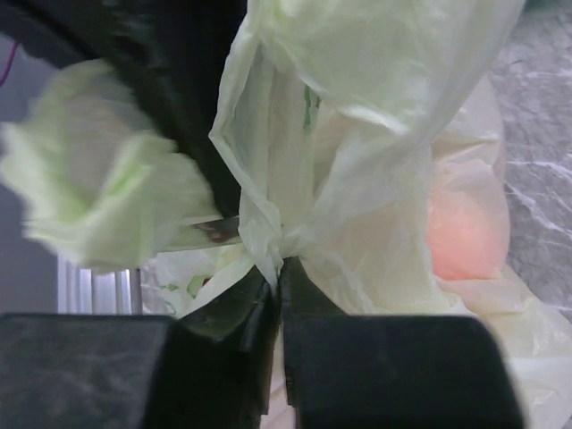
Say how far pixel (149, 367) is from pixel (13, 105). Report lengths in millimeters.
562mm.

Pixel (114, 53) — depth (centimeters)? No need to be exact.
9cm.

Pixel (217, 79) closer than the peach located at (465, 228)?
Yes.

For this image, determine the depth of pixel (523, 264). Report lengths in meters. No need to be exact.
0.26m.

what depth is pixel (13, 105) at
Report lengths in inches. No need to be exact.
18in.

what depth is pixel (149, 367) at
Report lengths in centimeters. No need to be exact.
3cm.

